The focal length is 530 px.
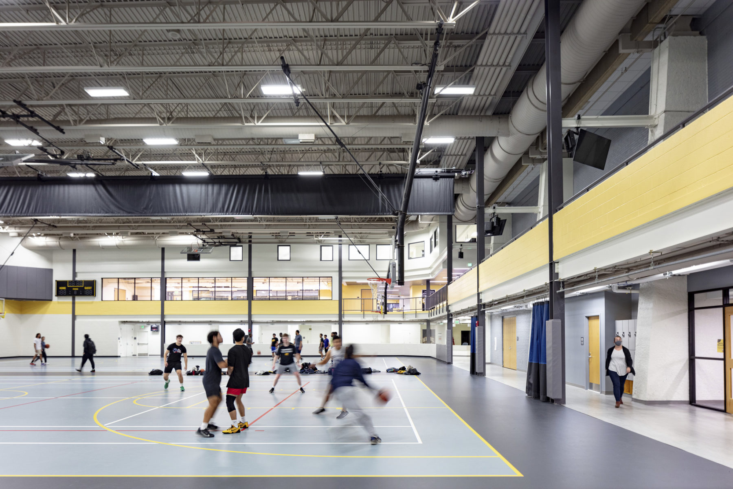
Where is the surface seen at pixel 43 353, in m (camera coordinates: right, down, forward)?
(-20.34, 6.83, 33.34)

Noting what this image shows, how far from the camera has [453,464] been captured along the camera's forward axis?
762cm

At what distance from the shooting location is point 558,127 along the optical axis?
13.6 meters

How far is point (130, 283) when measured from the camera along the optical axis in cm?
4719

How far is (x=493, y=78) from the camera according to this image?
1675cm

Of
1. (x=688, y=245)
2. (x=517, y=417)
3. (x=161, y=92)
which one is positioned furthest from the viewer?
(x=161, y=92)

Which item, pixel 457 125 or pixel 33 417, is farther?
pixel 457 125

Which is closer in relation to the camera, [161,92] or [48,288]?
[161,92]

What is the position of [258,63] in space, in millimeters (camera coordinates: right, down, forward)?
(-3589, -6008, 17578)

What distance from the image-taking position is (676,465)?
752cm

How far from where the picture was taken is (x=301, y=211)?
23.6 meters

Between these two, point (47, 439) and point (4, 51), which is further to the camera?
point (4, 51)

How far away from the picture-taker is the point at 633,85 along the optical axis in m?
16.5

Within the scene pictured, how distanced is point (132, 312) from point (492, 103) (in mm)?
38142

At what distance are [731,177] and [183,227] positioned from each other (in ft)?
124

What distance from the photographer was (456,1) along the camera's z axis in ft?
41.4

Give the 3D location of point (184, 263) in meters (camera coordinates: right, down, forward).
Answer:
(-16.07, 1.64, 46.81)

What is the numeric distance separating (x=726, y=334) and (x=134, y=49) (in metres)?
18.1

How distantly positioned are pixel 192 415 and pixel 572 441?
8.27 m

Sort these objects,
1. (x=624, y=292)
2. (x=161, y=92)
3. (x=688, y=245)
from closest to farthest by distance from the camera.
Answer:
(x=688, y=245) → (x=624, y=292) → (x=161, y=92)

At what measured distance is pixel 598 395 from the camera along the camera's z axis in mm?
15766

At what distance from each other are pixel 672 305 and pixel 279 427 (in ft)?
32.6

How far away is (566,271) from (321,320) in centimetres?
3484
